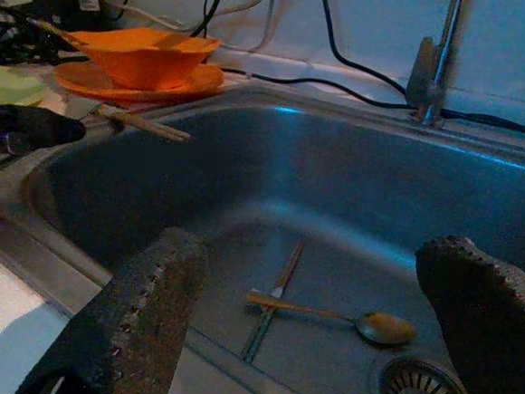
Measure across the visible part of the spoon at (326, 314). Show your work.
Physical size ≈ 18.7 cm
Edge pixels: (247, 294), (414, 336)
Size in the image = √((414 − 247)² + (336 − 294)²) = 172 px
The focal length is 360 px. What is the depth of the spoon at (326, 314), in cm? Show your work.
Distance = focal length × physical size / size in the image = 360 × 18.7 / 172 = 39.1 cm
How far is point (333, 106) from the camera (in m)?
0.48
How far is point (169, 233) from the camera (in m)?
0.09
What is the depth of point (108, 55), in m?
0.43
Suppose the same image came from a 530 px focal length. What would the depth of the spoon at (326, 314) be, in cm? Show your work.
Distance = focal length × physical size / size in the image = 530 × 18.7 / 172 = 57.6 cm
